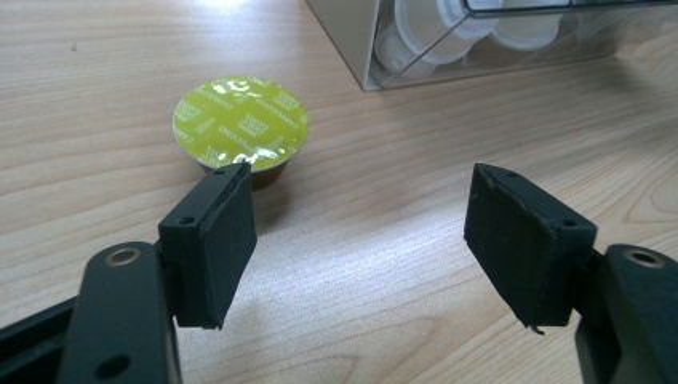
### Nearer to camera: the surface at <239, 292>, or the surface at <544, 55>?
It looks like the surface at <239, 292> is nearer.

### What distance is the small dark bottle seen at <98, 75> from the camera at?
I can't spot any small dark bottle.

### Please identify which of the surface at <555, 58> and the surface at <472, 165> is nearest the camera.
Pretty sure it's the surface at <472, 165>.

